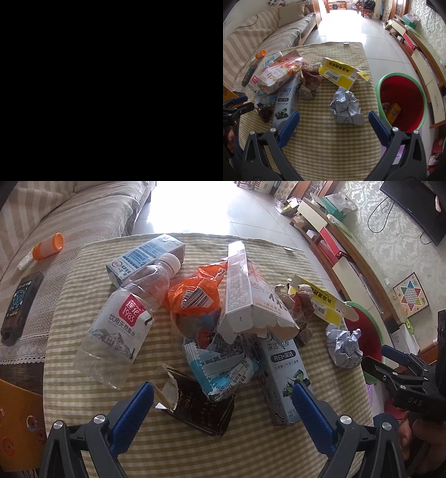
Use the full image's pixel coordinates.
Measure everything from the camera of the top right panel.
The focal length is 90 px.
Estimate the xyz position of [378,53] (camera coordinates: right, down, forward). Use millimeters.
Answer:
(581, -449, 962)

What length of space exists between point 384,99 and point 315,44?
0.440 meters

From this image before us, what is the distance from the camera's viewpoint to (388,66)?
0.843m

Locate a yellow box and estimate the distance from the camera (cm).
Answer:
(341, 75), 21.5 cm

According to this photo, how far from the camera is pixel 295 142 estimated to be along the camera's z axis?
164mm

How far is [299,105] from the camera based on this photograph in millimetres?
212

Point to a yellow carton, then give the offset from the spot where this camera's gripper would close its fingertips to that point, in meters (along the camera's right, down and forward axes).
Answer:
(393, 112), offset (0.301, 0.094, 0.212)

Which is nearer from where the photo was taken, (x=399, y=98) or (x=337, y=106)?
(x=337, y=106)

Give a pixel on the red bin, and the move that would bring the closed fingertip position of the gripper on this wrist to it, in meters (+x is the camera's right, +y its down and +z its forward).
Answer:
(402, 100), offset (0.340, 0.029, 0.190)

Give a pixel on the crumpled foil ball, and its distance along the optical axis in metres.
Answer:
(347, 107), 0.154 metres

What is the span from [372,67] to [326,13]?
3.095m

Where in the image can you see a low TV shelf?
(418, 52)

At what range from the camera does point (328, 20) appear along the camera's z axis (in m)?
1.787

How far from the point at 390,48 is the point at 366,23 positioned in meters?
1.163

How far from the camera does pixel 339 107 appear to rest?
0.517 ft

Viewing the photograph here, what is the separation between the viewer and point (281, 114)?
0.164m

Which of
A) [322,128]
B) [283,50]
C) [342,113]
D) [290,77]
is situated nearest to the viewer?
[342,113]

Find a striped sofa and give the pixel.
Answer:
[264,37]

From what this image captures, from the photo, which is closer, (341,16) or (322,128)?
(322,128)

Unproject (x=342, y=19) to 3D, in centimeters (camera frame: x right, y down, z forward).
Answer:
(24.0, -189.0, 181.0)

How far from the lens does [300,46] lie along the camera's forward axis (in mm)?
357

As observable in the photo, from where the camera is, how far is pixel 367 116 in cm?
18.4

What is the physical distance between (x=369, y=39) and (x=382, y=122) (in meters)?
1.426
